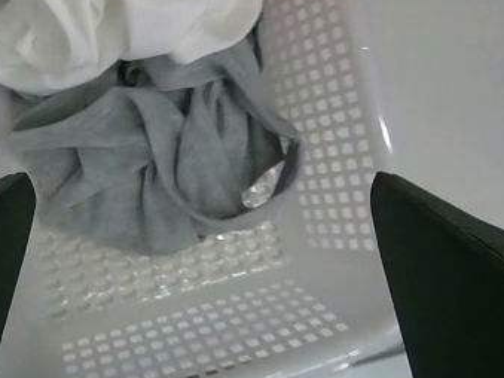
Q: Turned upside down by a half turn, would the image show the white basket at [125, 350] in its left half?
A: no
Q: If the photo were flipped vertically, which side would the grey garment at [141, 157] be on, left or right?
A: left
